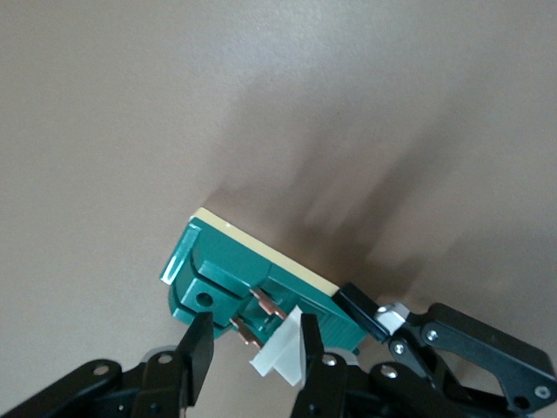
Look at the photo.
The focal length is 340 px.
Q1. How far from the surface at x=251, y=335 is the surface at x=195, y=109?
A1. 128 mm

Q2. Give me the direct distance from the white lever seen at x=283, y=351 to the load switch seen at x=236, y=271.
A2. 47 mm

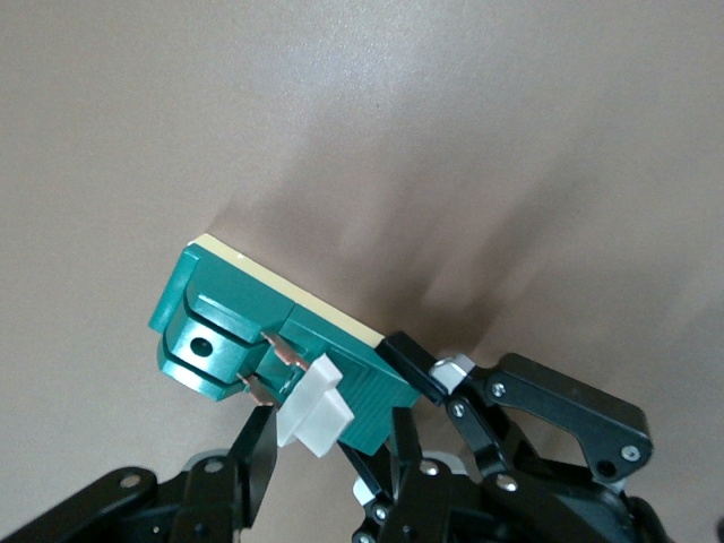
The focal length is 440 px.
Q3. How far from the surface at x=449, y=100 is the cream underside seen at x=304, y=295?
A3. 105 mm

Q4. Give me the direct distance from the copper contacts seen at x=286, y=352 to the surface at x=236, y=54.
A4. 122 mm

